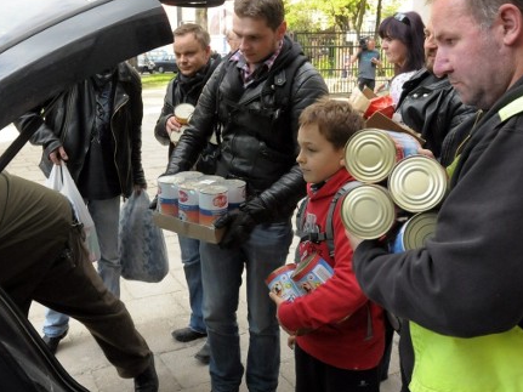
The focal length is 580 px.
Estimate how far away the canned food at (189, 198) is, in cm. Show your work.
Edge pixels: (189, 178), (191, 223)
Actual span ≈ 19.7 cm
Apparent span = √((191 - 189)² + (223 - 178)²) = 45 px
Depth = focal length · actual span / apparent span = 580 · 19.7 / 45 = 253.9 cm
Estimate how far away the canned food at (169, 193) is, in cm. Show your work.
Edge pixels: (167, 175), (168, 215)
Actual span ≈ 18.5 cm
Apparent span = √((168 - 167)² + (215 - 175)²) = 40 px
Depth = focal length · actual span / apparent span = 580 · 18.5 / 40 = 268.2 cm
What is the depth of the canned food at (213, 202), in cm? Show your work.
Edge pixels: (212, 183), (212, 226)
Actual span ≈ 18.4 cm
Apparent span = 226 - 183 = 43 px
Depth = focal length · actual span / apparent span = 580 · 18.4 / 43 = 248.2 cm
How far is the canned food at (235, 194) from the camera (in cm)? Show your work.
Edge pixels: (232, 178), (232, 210)
Actual span ≈ 14.6 cm
Apparent span = 210 - 178 = 32 px
Depth = focal length · actual span / apparent span = 580 · 14.6 / 32 = 264.6 cm
